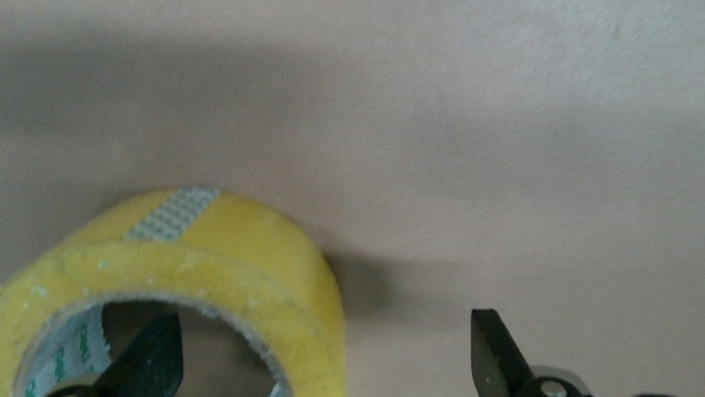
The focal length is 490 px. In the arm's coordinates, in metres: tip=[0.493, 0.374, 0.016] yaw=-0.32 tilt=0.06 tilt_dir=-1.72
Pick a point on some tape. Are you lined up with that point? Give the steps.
Tape: pixel (204, 252)
Going straight down, the gripper lands at: (327, 319)
Offset right in the picture ~ -0.029 m
Offset up in the picture ~ 0.038 m
Picture right, in the arm's axes = (cos(yaw), sin(yaw)) = (cos(-0.32), sin(-0.32)) = (0.949, -0.315)
Picture up, in the arm's axes = (-sin(yaw), cos(yaw)) = (0.315, 0.949)
Move = offset right * picture right + offset up * picture up = -0.029 * (0.949, -0.315) + 0.038 * (0.315, 0.949) = (-0.016, 0.045) m
Goal = tip + move = (0.493, 0.374) + (-0.016, 0.045) = (0.477, 0.419) m
Distance to move = sqrt((-0.016)**2 + 0.045**2) = 0.048 m
Lined up (within 0.02 m)? 0.048 >= 0.02, so no
